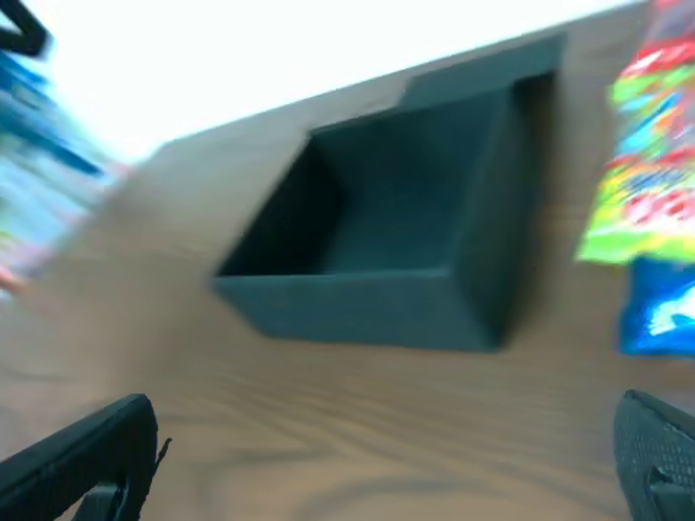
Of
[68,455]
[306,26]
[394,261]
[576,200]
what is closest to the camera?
[68,455]

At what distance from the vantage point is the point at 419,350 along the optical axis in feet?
1.018

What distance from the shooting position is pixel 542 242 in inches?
12.61

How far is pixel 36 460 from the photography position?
0.231 ft

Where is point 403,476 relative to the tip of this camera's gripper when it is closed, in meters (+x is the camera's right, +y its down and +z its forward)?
(0.025, 0.085, 0.163)

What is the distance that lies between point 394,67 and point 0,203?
0.784 metres

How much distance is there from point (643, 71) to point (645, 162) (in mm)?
116

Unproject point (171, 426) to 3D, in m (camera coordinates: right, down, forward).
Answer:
(-0.139, 0.132, 0.384)

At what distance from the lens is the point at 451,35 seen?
0.624 metres

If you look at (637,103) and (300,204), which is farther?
(300,204)

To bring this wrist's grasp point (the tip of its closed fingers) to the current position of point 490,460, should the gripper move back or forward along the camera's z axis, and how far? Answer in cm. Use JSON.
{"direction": "forward", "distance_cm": 14.5}

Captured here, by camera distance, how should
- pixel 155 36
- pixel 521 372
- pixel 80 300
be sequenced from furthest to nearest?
pixel 155 36 → pixel 80 300 → pixel 521 372

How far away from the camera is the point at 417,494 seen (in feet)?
0.811

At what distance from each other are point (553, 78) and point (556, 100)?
0.042 metres

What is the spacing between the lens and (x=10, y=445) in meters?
0.482

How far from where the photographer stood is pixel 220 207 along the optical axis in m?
0.632

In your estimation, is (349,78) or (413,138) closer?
(413,138)

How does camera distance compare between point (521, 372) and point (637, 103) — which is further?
point (637, 103)

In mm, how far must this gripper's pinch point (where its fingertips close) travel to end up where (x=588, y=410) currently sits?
185

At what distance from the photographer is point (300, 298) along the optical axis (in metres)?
0.309

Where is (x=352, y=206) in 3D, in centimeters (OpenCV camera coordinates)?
(0.6, -5.5, 47.3)

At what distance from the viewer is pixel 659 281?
0.223 metres

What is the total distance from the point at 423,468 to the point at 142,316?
38.7cm

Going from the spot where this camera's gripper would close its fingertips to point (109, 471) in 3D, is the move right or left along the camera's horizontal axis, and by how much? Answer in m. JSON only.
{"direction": "left", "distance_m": 0.047}

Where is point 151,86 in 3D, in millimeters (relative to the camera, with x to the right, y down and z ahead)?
(-396, -354, 974)

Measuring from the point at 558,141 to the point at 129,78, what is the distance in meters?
0.910

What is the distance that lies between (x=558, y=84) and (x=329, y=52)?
40.5cm
